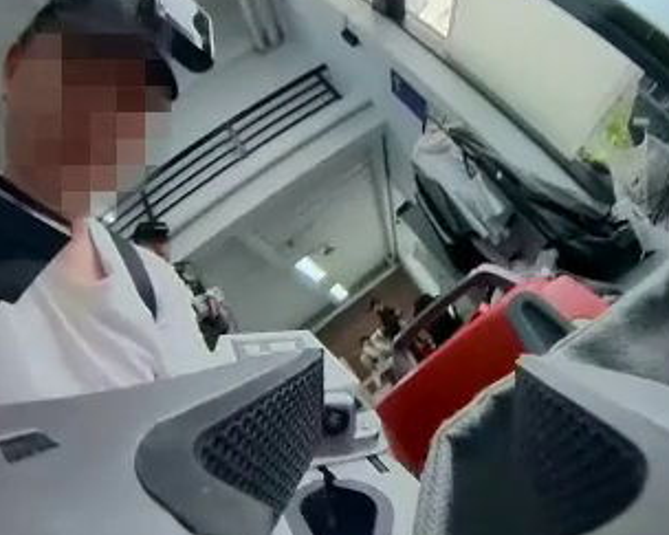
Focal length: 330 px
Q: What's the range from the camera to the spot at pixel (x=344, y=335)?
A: approx. 5.21 m
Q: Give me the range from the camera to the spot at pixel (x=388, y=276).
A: approx. 5.16 m
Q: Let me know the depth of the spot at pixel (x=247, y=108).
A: approx. 3.67 m
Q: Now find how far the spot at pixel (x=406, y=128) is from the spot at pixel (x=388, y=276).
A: approx. 2.78 m
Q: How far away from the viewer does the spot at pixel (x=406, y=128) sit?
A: approx. 2.75 m
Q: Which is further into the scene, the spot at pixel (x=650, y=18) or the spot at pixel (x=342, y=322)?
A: the spot at pixel (x=342, y=322)
